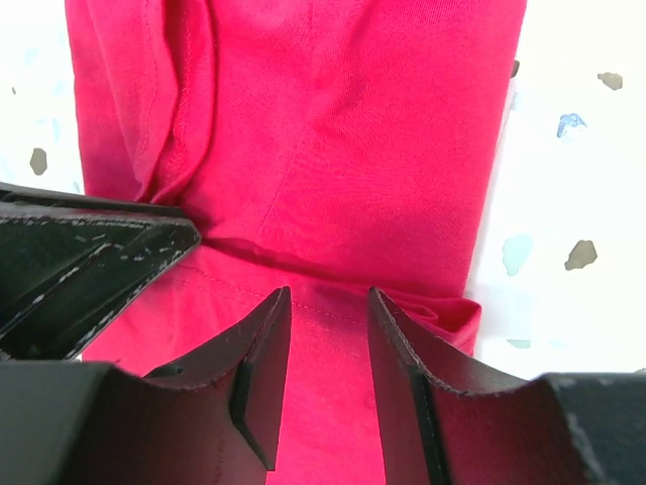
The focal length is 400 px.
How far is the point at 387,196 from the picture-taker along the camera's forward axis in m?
0.149

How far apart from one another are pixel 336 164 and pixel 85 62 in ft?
0.492

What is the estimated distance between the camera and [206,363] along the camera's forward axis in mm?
78

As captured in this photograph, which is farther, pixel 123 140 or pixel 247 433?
pixel 123 140

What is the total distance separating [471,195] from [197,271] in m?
0.126

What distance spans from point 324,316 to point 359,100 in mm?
87

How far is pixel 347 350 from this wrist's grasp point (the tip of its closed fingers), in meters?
0.034

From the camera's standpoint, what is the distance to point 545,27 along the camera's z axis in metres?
0.127

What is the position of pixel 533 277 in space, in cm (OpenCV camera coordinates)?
(7.6, 1.1, 14.9)

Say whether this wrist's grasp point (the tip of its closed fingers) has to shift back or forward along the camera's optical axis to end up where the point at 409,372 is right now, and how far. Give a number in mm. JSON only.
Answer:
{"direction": "back", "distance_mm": 74}

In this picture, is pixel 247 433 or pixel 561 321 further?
pixel 561 321

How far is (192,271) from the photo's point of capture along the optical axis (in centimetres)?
18.9

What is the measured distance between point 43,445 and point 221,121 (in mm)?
158

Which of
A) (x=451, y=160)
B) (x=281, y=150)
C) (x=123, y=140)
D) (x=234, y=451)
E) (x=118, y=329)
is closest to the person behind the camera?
(x=234, y=451)

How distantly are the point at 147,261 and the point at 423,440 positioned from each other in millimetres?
136

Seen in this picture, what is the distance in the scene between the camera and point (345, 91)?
0.141 m

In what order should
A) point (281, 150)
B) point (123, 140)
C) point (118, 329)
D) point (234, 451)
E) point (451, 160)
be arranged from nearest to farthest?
point (234, 451), point (451, 160), point (281, 150), point (123, 140), point (118, 329)

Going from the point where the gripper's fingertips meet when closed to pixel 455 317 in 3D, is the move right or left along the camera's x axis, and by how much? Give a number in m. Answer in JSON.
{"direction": "right", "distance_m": 0.048}

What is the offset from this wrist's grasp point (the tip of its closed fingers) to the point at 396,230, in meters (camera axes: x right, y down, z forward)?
(0.026, -0.025, 0.002)

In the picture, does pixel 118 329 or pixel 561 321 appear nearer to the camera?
pixel 561 321

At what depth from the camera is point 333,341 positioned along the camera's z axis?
171 mm

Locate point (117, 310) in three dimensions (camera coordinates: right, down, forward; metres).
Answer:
(-0.085, 0.025, 0.157)

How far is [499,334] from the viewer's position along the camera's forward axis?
0.160m

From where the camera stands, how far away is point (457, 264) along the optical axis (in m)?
0.149

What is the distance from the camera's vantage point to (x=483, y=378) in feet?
0.232

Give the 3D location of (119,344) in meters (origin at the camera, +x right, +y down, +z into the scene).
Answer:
(-0.122, 0.055, 0.227)

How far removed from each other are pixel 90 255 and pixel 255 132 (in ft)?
0.261
